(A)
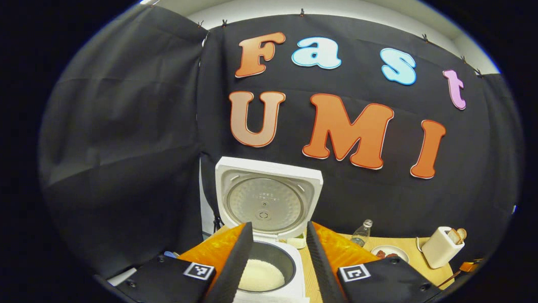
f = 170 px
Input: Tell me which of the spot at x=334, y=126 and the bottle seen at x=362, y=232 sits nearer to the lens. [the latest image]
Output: bottle seen at x=362, y=232
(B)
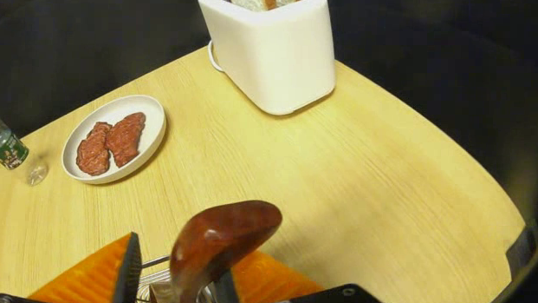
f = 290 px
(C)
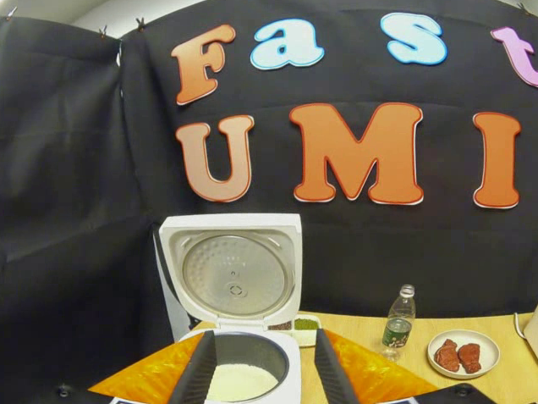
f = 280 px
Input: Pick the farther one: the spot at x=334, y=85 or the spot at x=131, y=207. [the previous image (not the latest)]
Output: spot at x=334, y=85
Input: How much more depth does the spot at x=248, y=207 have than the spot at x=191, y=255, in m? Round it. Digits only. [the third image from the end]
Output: 0.31
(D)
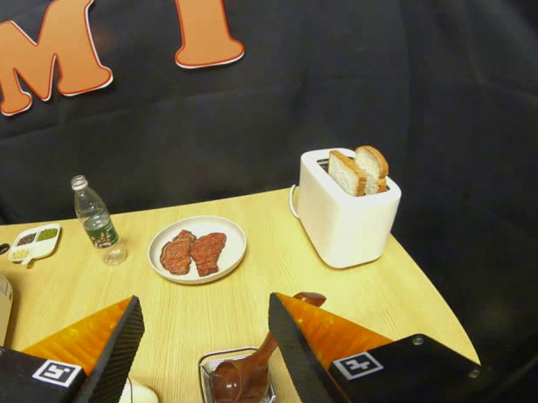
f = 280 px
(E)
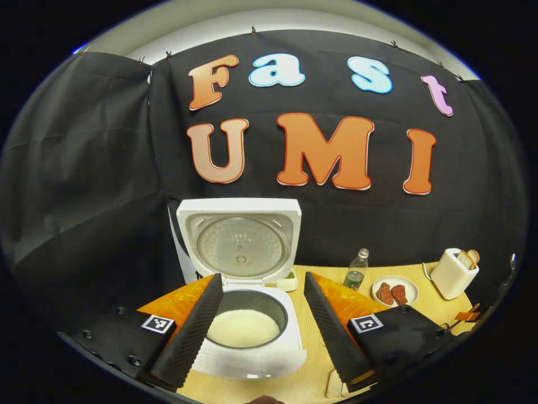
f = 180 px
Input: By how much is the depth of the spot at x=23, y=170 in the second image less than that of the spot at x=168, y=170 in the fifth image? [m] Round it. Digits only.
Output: 0.50
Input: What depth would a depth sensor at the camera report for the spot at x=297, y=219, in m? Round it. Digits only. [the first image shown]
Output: 0.37
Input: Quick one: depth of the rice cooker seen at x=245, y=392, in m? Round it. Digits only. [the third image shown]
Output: 0.38
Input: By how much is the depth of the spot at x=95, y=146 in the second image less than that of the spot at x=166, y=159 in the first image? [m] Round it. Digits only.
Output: 0.33
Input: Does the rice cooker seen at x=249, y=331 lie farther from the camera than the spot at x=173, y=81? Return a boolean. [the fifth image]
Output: False
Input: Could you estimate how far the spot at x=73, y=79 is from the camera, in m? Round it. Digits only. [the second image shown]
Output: 0.49
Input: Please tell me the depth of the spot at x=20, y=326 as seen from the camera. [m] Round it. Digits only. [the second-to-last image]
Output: 0.32
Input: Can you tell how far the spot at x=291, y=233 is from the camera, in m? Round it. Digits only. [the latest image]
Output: 0.34
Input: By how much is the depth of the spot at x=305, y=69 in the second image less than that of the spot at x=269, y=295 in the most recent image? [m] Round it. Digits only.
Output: 0.05
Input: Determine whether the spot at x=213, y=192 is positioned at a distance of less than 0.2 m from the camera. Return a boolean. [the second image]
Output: False
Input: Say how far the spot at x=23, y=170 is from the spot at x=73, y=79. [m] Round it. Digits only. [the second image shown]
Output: 0.28
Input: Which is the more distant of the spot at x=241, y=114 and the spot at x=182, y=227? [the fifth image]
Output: spot at x=241, y=114
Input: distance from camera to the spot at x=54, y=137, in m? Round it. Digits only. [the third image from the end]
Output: 0.66
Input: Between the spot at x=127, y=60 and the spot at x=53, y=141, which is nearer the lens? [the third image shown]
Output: spot at x=53, y=141
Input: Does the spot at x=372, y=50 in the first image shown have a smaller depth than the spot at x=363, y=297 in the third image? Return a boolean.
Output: True
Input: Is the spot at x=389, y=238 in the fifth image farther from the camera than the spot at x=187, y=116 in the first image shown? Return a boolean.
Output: False
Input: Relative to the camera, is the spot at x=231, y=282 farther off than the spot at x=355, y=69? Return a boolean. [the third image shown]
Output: False
